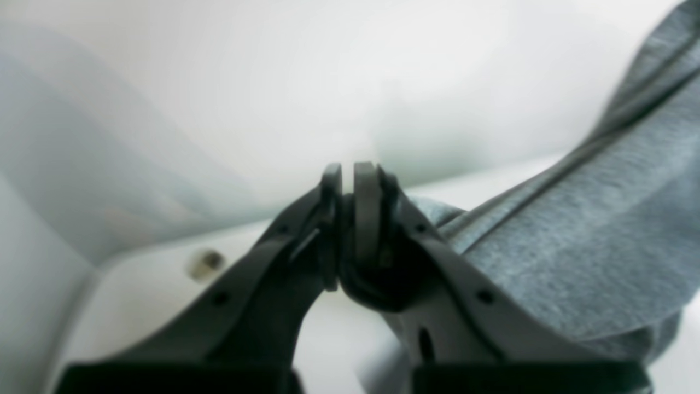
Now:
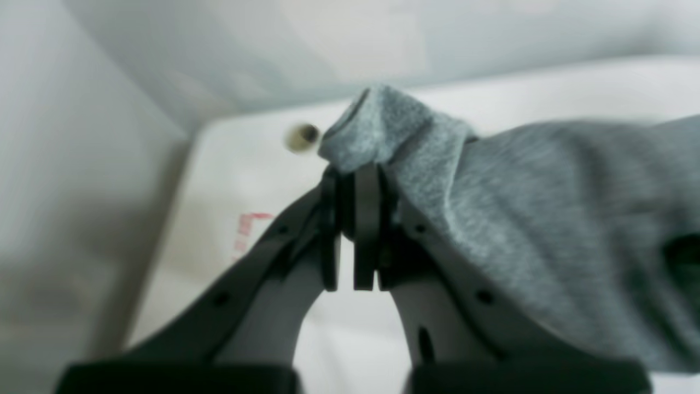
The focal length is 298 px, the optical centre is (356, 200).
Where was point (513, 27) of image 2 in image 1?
[373, 160]
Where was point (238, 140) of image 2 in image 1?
[144, 271]
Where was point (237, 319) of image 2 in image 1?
on the gripper
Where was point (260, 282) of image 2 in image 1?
on the gripper
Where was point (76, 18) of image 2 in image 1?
out of view
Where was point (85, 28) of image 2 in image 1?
out of view
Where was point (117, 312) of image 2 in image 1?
out of view
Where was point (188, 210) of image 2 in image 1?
[71, 356]
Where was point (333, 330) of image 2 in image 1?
out of view
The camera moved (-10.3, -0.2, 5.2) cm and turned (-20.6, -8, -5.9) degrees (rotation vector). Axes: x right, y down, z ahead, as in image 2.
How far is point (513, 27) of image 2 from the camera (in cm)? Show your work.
Same point in image 1: (373, 160)
Lens distortion: small
Corrected for the turn = (373, 160) rotated by (20.6, 8, 5.9) degrees = (431, 43)
Shift in x = 431 - 513 = -82 px
Pixels from centre = 431 - 356 = 75 px
Depth = (focal length * move right - pixels from centre * move ahead) / shift = (298 * (-10.3) - 75 * 5.2) / (-82) = (-3069.4 - 390) / (-82) = -3459.4 / (-82) = 42.2 cm
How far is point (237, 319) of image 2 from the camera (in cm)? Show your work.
Same point in image 1: it moves with the camera, so can't triangulate
Depth ~ 5.7 cm
